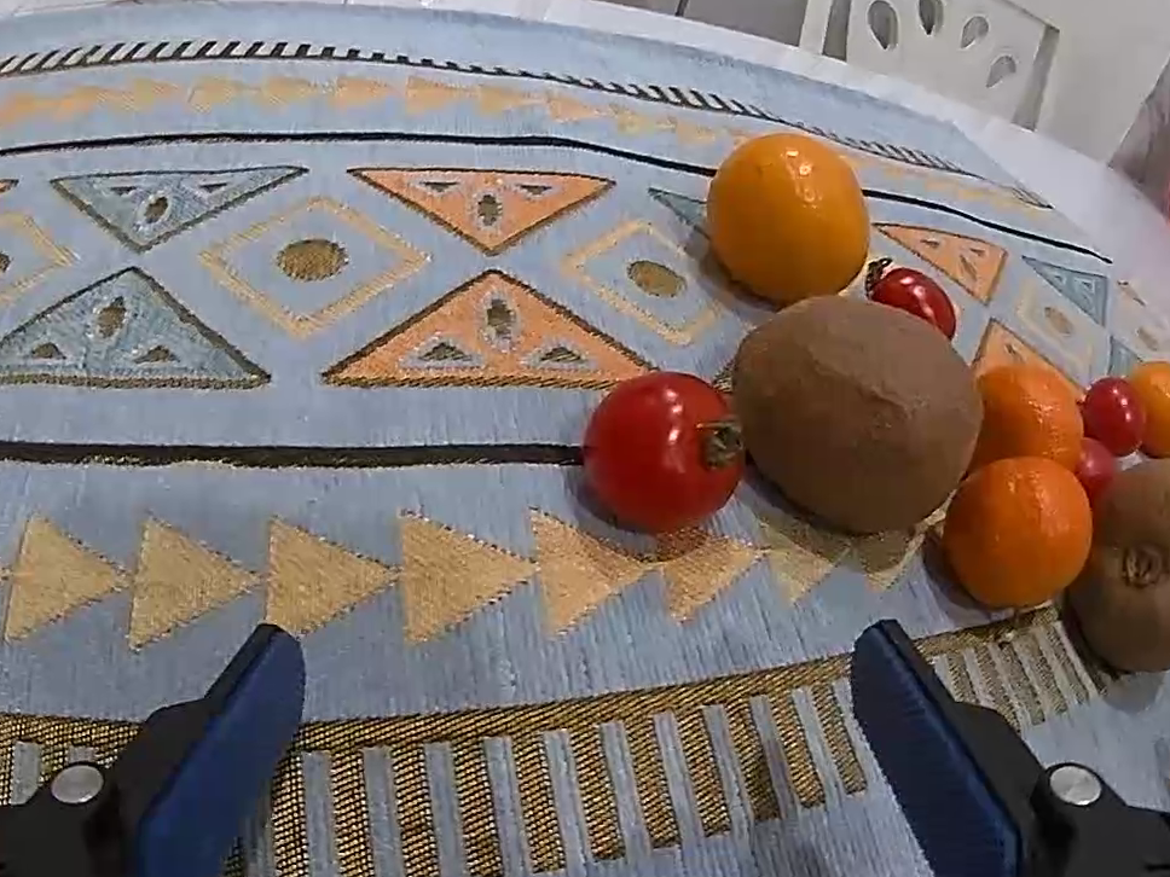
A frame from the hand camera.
After rotating the image 180 degrees, does the kiwi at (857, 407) appear to the left of the cherry tomato at (662, 440)?
yes

In a left-right flipped copy of this picture, which side would the cherry tomato at (662, 440) be on relative to the kiwi, right or left?
right

With y measured downward from the top of the image, whose center has the higher y number, the cherry tomato at (662, 440) or the orange at (783, 201)?
the cherry tomato

